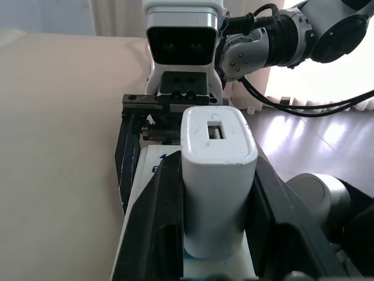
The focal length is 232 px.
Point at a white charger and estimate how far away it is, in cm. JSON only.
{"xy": [218, 176], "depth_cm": 6.5}
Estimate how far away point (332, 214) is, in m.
0.323
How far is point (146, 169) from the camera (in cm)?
12.4
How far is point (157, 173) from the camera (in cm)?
7.5
